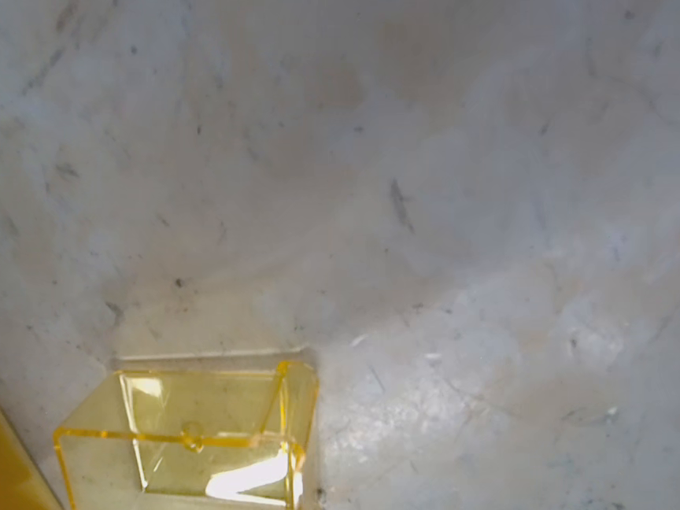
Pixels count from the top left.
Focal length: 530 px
Could you estimate how far the spot at pixel (198, 147) is from the camera? Tell me briefly. It's 11.8 cm away.
Could you estimate how far the spot at pixel (314, 488) is from the camera? Tell me briefly. It's 14.2 cm away.
Could you estimate how far the spot at pixel (444, 217) is from the camera? Tell me briefly. It's 12.1 cm away.
Could you estimate how far the spot at pixel (622, 51) is from the camera? Tell me briefly. It's 11.2 cm away.
Could you estimate how far the spot at pixel (139, 356) is from the camera? Tell me briefly. It's 13.3 cm away.
Could you estimate how far the spot at pixel (5, 104) is from the camera? Tell me briefly. It's 11.5 cm away.
Distance, the spot at pixel (139, 356) to the spot at pixel (198, 147)? Tell me briefly. That's roughly 5.4 cm.
If you measured straight from the spot at pixel (444, 217) to the spot at pixel (622, 51) with a ruler, what would you get? Tell me briefly. About 3.9 cm apart.
